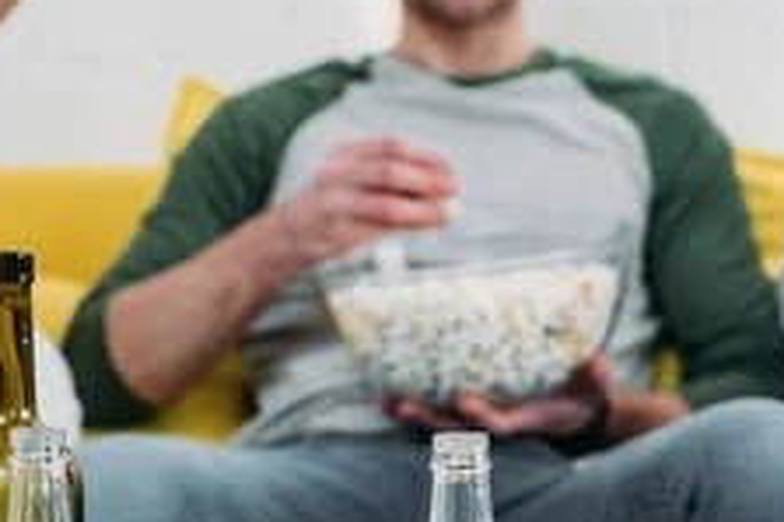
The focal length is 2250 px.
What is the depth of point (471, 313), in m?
2.061
